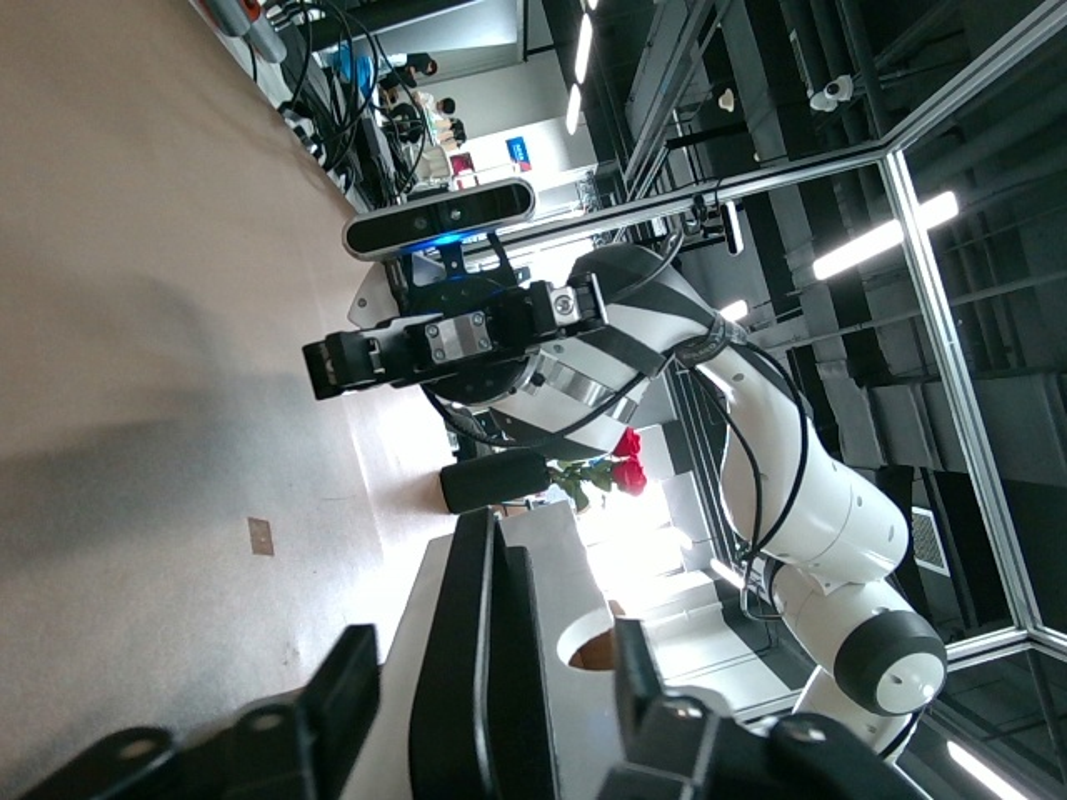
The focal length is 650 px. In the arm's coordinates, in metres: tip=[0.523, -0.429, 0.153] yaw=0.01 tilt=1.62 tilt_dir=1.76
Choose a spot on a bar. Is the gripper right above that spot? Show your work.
Bar: at (475, 719)
Going straight down, the gripper lands at: (461, 662)
Error right in the image ≈ 0.009 m
Error up in the image ≈ -0.017 m
Image right, in the arm's axes = (cos(yaw), sin(yaw)) = (cos(0.01), sin(0.01)) = (1.000, 0.010)
Image up, in the arm's axes = (-sin(yaw), cos(yaw)) = (-0.010, 1.000)
Move = error right · image right + error up · image up = 0.009 · (1.000, 0.010) + (-0.017) · (-0.010, 1.000) = (0.009, -0.017) m
New position = tip + move = (0.523, -0.429) + (0.009, -0.017) = (0.532, -0.446) m
Distance to move = √(0.009² + (-0.017)²) = 0.019 m
Lined up (within 0.02 m)? 0.019 < 0.02, so yes
